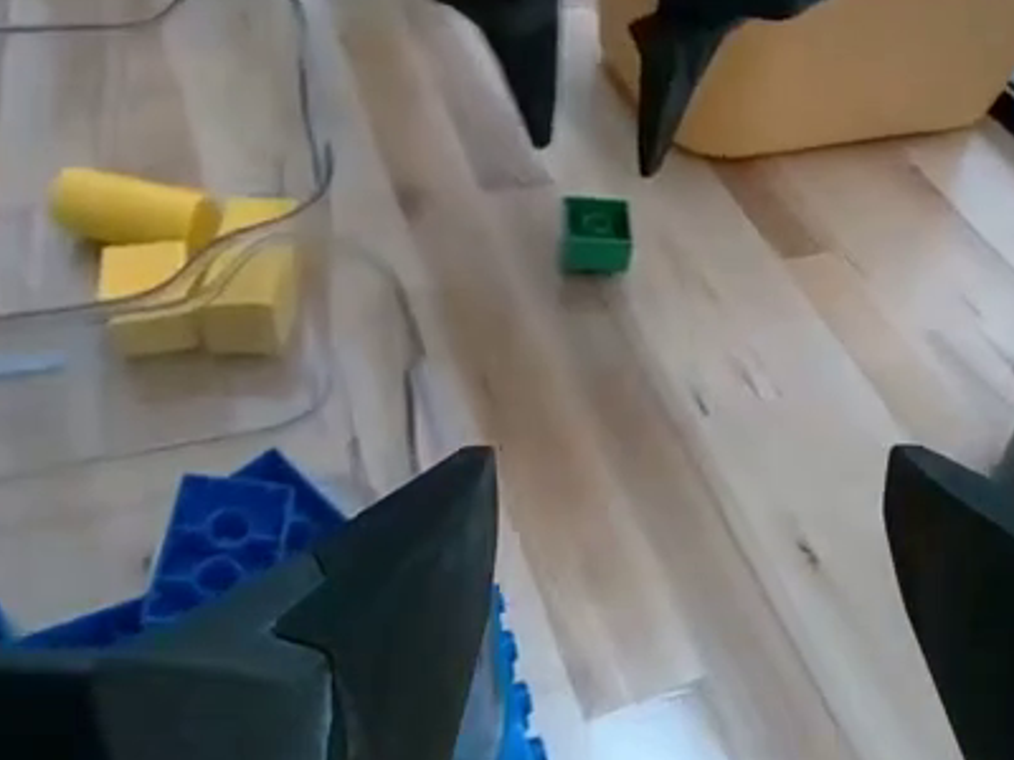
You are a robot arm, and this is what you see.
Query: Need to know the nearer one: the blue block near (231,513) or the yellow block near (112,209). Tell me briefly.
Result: That's the blue block.
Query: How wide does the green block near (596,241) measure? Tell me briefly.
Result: Best guess: 3.2cm.
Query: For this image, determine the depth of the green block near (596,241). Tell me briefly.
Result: 37.5cm.
